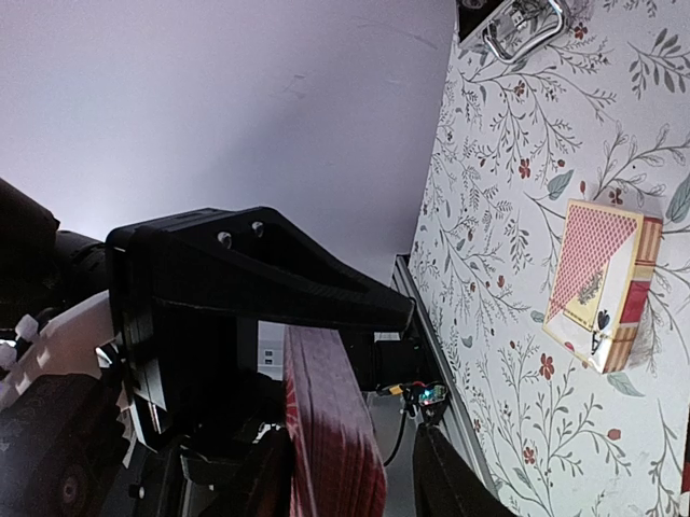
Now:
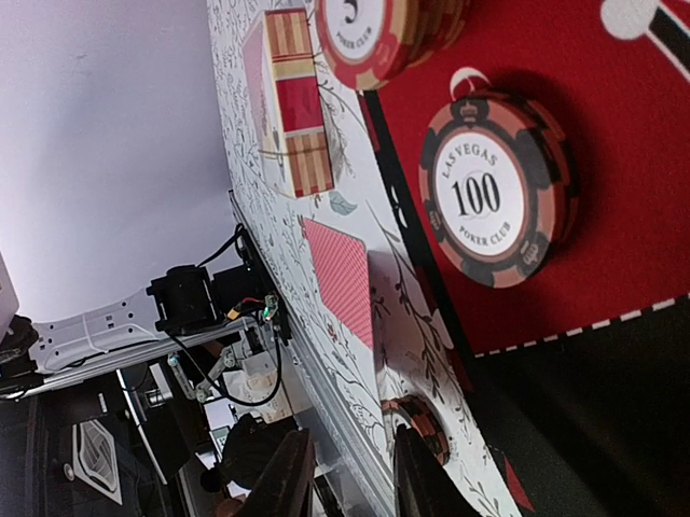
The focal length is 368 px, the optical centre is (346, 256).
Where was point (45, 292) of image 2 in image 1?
hidden
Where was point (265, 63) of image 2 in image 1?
[623, 256]
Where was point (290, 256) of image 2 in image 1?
[500, 373]
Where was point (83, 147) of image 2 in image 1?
[272, 164]
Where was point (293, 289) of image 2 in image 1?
[483, 396]
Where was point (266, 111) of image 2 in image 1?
[600, 290]
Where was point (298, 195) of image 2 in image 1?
[603, 372]
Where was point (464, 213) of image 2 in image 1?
out of view
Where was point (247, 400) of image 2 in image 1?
hidden
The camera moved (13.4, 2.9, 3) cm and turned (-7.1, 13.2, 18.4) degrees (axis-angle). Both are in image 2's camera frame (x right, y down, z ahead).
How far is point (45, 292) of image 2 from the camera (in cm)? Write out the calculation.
Same point in image 1: hidden, so can't triangulate
Depth by eye ≈ 55.7 cm
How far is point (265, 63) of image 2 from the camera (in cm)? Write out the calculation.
Same point in image 1: (623, 256)
Lens distortion: too large to triangulate
Depth by eye ≈ 15.0 cm
